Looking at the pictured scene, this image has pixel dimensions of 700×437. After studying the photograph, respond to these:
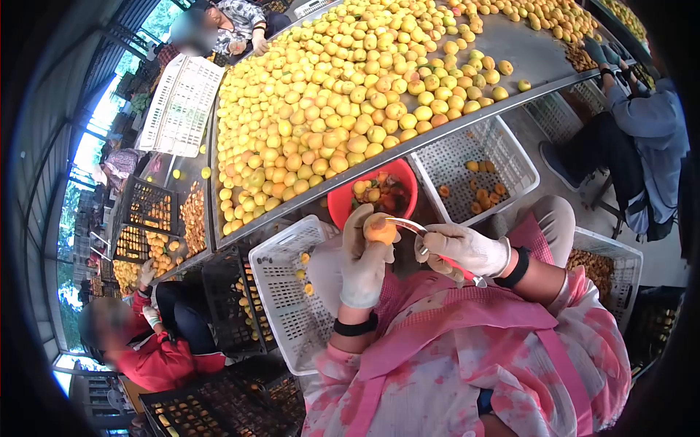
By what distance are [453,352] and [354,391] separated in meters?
0.137

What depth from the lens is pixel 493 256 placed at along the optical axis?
0.807 ft

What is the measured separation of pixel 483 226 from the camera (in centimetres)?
73.9

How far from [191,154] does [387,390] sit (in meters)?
1.153

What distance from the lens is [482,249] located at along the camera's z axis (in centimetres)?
24.7

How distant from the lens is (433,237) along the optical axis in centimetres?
26.3

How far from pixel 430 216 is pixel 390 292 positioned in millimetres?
475

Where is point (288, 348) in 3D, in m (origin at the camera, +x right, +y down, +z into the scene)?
(-0.246, 0.520, 0.685)

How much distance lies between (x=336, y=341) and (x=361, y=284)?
119 millimetres

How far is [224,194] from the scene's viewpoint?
0.706m

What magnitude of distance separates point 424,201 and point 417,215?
6.7 centimetres

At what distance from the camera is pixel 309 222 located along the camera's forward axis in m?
0.758

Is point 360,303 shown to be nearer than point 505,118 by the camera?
Yes

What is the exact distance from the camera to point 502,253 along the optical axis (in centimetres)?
24.7

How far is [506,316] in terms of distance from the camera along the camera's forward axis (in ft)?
0.695

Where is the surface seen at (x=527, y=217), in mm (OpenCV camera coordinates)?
(426, 23, 430)

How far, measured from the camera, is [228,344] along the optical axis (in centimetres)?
80.1

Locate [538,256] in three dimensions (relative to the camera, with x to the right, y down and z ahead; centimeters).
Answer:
(40.1, 10.6, 35.9)

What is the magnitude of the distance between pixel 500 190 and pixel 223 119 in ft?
3.977
